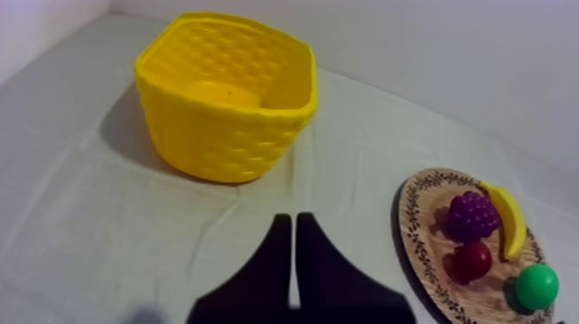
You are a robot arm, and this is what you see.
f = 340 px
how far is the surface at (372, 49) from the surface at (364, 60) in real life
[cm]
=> Going straight from the surface at (364, 60) to the surface at (372, 49) covers 3.1 centimetres.
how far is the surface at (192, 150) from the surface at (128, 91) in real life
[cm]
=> Going straight from the surface at (128, 91) to the surface at (192, 150) covers 19.6 centimetres.
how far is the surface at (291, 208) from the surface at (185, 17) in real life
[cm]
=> Going straight from the surface at (185, 17) to the surface at (291, 208) covers 28.8 centimetres.
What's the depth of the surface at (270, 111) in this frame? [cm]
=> The camera is separated from the surface at (270, 111) by 29.9 centimetres.
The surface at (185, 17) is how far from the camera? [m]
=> In camera coordinates, the surface at (185, 17) has a depth of 0.403 metres.
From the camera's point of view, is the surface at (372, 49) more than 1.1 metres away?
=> no
